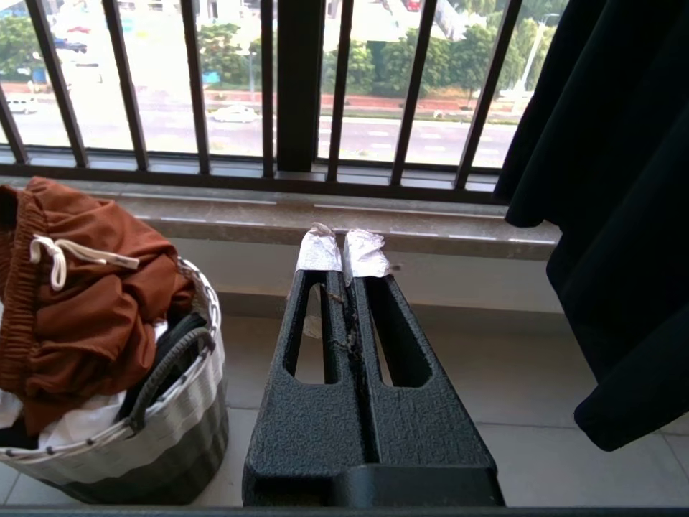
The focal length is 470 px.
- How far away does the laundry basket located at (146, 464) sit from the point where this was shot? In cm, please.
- Around 61.7 centimetres.
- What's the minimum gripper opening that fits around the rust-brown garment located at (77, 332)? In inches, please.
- I'd estimate 8.6 inches.
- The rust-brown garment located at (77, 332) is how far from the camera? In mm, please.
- Estimated at 543 millimetres.
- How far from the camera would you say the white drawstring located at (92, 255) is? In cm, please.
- That's 58.4 centimetres.
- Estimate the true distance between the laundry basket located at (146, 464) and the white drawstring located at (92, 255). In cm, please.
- That's roughly 28.2 centimetres.
